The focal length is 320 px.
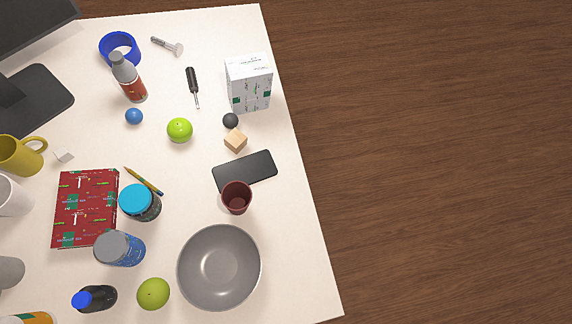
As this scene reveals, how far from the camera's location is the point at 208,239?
0.747 m

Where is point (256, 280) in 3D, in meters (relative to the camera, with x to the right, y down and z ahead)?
(-0.065, 0.260, 0.707)

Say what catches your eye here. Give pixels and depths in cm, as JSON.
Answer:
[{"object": "ball", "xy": [133, 116], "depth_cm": 80.8}, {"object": "bolt", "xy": [175, 48], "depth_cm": 89.7}, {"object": "pencil", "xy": [144, 181], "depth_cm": 78.3}, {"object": "block", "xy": [63, 154], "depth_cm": 75.9}]

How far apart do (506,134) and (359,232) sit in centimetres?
105.5

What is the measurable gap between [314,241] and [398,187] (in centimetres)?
96.4

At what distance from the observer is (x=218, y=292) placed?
718 mm

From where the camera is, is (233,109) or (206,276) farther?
(233,109)

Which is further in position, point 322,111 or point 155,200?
point 322,111

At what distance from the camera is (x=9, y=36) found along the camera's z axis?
2.250 feet

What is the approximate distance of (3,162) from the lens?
67.8 cm

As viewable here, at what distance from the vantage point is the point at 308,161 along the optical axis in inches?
63.32

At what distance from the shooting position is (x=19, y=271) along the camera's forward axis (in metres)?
0.677

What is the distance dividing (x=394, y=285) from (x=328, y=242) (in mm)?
347

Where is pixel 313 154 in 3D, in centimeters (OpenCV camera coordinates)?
(13.8, -3.6, 162.4)

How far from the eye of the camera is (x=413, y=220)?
1564 millimetres

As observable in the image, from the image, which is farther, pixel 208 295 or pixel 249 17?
pixel 249 17

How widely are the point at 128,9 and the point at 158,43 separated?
45.50 inches

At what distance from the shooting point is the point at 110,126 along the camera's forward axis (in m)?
0.832
